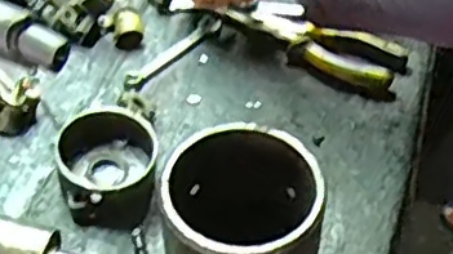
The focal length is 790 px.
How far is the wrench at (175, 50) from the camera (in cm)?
77.0
